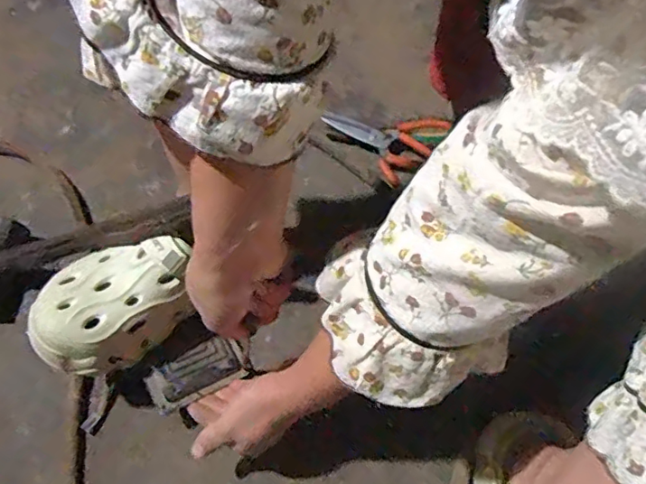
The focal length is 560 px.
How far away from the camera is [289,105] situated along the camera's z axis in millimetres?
288

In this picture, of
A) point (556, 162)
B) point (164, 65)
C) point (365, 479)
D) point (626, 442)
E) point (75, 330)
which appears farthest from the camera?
point (365, 479)

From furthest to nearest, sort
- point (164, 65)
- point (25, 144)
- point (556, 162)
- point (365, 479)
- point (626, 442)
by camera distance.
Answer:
point (25, 144), point (365, 479), point (626, 442), point (164, 65), point (556, 162)

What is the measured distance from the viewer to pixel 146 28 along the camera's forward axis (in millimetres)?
273

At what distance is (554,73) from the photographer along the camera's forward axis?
0.23 meters

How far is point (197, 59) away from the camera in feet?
0.91

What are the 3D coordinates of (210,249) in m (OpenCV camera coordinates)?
(-0.068, 0.005, 0.339)

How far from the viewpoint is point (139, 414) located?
1.843ft

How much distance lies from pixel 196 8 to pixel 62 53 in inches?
23.81

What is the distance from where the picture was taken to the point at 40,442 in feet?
1.81

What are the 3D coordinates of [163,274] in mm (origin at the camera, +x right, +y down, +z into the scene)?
(-145, 30, 509)

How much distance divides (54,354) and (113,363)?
0.05 meters

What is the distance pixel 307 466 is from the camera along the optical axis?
1.764 ft

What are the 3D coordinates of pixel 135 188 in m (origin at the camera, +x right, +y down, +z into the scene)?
(-0.229, -0.066, 0.682)

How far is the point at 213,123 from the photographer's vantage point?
28.6 cm

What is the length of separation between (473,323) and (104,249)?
370 millimetres

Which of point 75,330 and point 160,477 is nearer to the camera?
point 75,330

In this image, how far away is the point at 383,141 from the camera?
676 mm

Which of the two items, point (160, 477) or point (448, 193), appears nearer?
point (448, 193)

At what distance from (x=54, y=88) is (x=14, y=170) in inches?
5.13

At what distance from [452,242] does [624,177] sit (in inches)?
4.28

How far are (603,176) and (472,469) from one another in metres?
0.39

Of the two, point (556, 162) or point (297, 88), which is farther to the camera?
point (297, 88)
